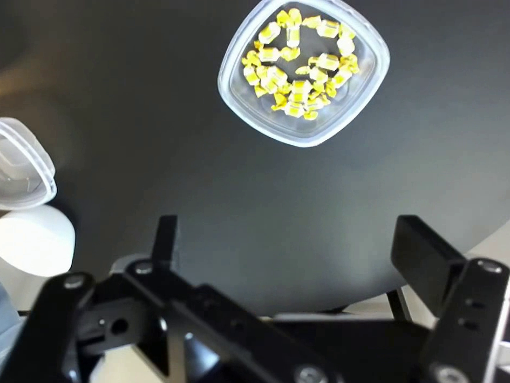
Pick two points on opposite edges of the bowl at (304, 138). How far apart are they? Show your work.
Real span ≈ 18.5 cm
Edge pixels: (241, 25), (362, 109)
Span in the image = sqrt((362 - 241)^2 + (109 - 25)^2) = 147 px
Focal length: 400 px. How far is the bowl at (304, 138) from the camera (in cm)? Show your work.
Depth = focal length * real span / span in the image = 400 * 18.5 / 147 = 50.3 cm
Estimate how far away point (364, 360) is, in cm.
8.3
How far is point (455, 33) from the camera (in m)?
0.452
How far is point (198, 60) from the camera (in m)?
0.526
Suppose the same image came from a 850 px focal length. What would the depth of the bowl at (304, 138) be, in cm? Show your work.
Depth = focal length * real span / span in the image = 850 * 18.5 / 147 = 107.0 cm
